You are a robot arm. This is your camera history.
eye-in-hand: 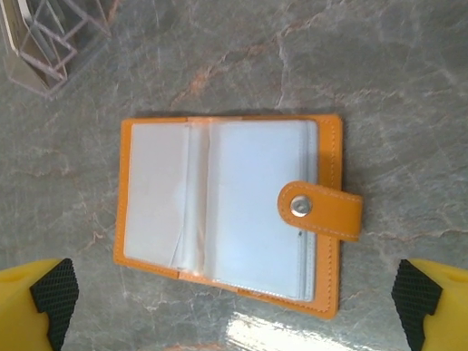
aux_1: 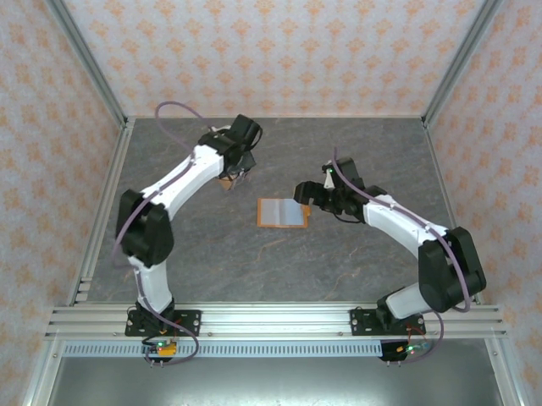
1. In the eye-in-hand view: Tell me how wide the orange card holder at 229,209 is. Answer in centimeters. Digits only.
10.3
